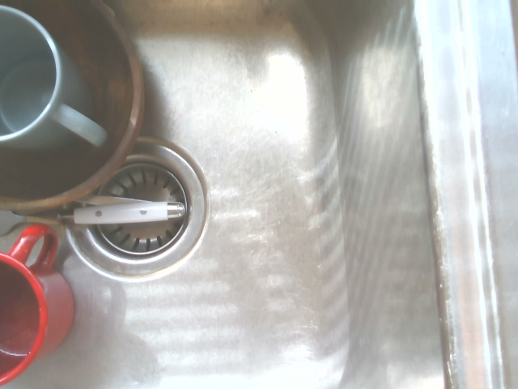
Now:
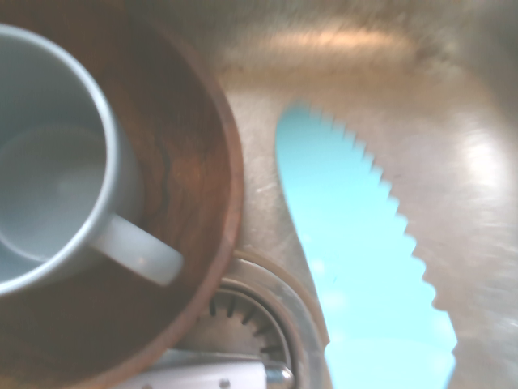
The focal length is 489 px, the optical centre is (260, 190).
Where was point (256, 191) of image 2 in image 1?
[166, 103]
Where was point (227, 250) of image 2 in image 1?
[131, 128]
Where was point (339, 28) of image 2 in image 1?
out of view
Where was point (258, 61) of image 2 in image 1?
[163, 17]
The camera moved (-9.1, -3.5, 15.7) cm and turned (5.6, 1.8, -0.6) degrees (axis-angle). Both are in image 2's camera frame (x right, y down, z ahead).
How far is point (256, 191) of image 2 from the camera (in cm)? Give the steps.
Match in image 1: (166, 103)
Lens distortion: small
Without the rotation = (166, 103) rotated by (-5.6, -1.8, 0.6) degrees = (152, 150)
Shift in x = 152 - 256 = -104 px
Pixels from centre = 152 - 260 = -108 px
Depth = (focal length · move right - pixels from centre · move ahead) / shift = (489 · (-9.1) - (-108) · 15.7) / (-104) = (-4449.9 - (-1695.6)) / (-104) = -2754.3 / (-104) = 26.5 cm
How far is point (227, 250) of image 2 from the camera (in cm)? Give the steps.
Match in image 1: (131, 128)
Lens distortion: small
Without the rotation = (131, 128) rotated by (-5.6, -1.8, 0.6) degrees = (116, 174)
Shift in x = 116 - 227 = -111 px
Pixels from centre = 116 - 260 = -144 px
Depth = (focal length · move right - pixels from centre · move ahead) / shift = (489 · (-9.1) - (-144) · 15.7) / (-111) = (-4449.9 - (-2260.8)) / (-111) = -2189.1 / (-111) = 19.7 cm
